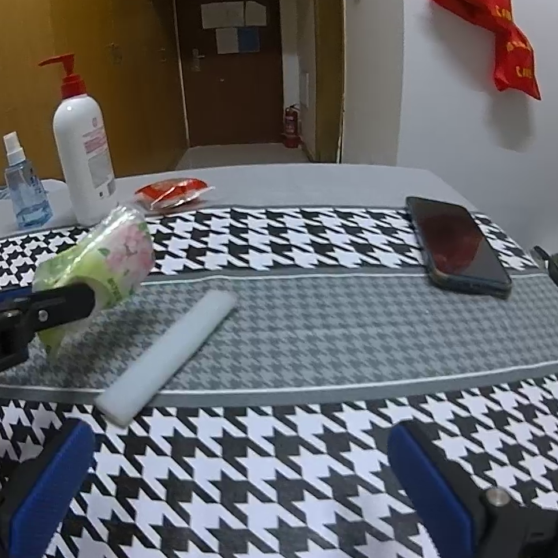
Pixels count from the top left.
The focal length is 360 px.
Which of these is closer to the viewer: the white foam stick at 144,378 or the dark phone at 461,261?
Going with the white foam stick.
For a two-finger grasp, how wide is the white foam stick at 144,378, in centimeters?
I'd say 2.1 cm.
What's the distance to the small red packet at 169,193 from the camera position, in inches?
It's 14.1 in away.
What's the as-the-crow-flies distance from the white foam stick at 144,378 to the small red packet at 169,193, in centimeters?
~24.2 cm
